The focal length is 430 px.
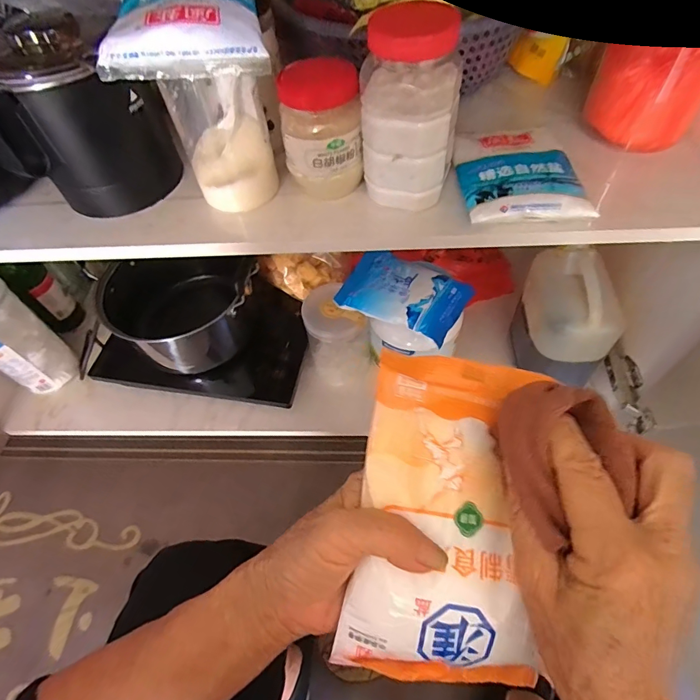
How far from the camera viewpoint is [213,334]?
0.70 metres

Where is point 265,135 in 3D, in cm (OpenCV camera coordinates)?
(-8.3, -20.9, 42.3)

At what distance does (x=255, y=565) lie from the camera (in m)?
0.23

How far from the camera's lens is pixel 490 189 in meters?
0.41

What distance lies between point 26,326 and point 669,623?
82.8 centimetres

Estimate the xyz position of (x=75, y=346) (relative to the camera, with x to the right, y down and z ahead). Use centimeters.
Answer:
(-55.6, -0.6, 87.8)

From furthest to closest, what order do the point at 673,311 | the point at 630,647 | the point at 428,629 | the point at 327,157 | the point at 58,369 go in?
1. the point at 58,369
2. the point at 673,311
3. the point at 327,157
4. the point at 428,629
5. the point at 630,647

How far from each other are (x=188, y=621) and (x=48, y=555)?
2.086 feet

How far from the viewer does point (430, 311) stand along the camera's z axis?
22.50 inches

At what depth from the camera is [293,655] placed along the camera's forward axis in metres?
0.54

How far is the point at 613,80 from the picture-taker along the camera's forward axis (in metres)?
0.43

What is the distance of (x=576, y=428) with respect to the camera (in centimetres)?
20.7

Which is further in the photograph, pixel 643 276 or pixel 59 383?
pixel 59 383

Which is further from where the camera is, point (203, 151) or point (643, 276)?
point (643, 276)

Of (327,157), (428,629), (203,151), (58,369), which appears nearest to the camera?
(428,629)

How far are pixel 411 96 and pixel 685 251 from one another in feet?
1.14

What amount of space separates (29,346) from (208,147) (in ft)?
1.59

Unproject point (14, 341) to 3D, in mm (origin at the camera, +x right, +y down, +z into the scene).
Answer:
(-516, -13, 668)

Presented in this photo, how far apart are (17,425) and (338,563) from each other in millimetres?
779

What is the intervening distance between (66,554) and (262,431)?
14.45 inches

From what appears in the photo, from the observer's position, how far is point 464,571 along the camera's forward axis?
0.22 metres

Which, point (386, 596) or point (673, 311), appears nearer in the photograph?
point (386, 596)

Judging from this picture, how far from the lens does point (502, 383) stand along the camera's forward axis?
244 millimetres
